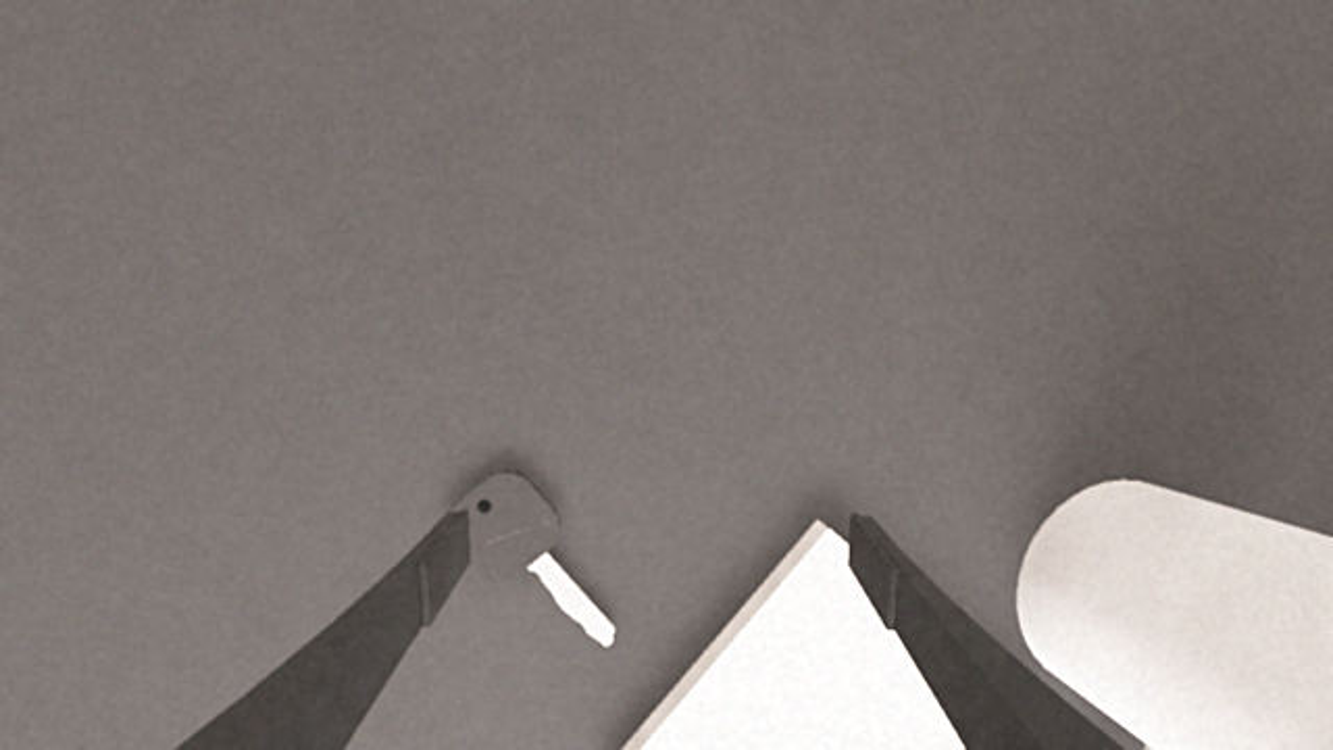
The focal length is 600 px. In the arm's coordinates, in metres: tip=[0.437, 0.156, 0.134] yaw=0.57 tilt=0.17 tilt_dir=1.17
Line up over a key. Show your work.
Key: pixel (525, 542)
Going straight down, the gripper lands at: (640, 486)
Offset right in the picture ~ -0.032 m
Offset up in the picture ~ -0.014 m
Picture right, in the arm's axes = (cos(yaw), sin(yaw)) = (cos(0.57), sin(0.57)) = (0.842, 0.540)
Picture up, in the arm's axes = (-sin(yaw), cos(yaw)) = (-0.540, 0.842)
Move = offset right * picture right + offset up * picture up = -0.032 * (0.842, 0.540) + (-0.014) * (-0.540, 0.842) = (-0.019, -0.029) m
New position = tip + move = (0.437, 0.156) + (-0.019, -0.029) = (0.418, 0.127) m
Distance to move = sqrt((-0.019)**2 + (-0.029)**2) = 0.035 m
Lined up before moving (within 0.02 m)? 0.035 >= 0.02, so no
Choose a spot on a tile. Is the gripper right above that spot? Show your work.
Tile: pixel (802, 671)
Going straight down, the gripper lands at: (640, 486)
Offset right in the picture ~ 0.046 m
Offset up in the picture ~ -0.054 m
Picture right, in the arm's axes = (cos(yaw), sin(yaw)) = (cos(0.57), sin(0.57)) = (0.842, 0.540)
Picture up, in the arm's axes = (-sin(yaw), cos(yaw)) = (-0.540, 0.842)
Move = offset right * picture right + offset up * picture up = 0.046 * (0.842, 0.540) + (-0.054) * (-0.540, 0.842) = (0.068, -0.021) m
New position = tip + move = (0.437, 0.156) + (0.068, -0.021) = (0.505, 0.135) m
Distance to move = sqrt(0.068**2 + (-0.021)**2) = 0.071 m
Lined up (within 0.02 m)? 0.071 >= 0.02, so no
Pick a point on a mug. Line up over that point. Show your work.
Mug: pixel (1186, 619)
Going straight down, the gripper lands at: (640, 486)
Offset right in the picture ~ 0.125 m
Offset up in the picture ~ -0.022 m
Picture right, in the arm's axes = (cos(yaw), sin(yaw)) = (cos(0.57), sin(0.57)) = (0.842, 0.540)
Picture up, in the arm's axes = (-sin(yaw), cos(yaw)) = (-0.540, 0.842)
Move = offset right * picture right + offset up * picture up = 0.125 * (0.842, 0.540) + (-0.022) * (-0.540, 0.842) = (0.117, 0.049) m
New position = tip + move = (0.437, 0.156) + (0.117, 0.049) = (0.554, 0.205) m
Distance to move = sqrt(0.117**2 + 0.049**2) = 0.127 m
Lined up before moving (within 0.02 m)? 0.127 >= 0.02, so no
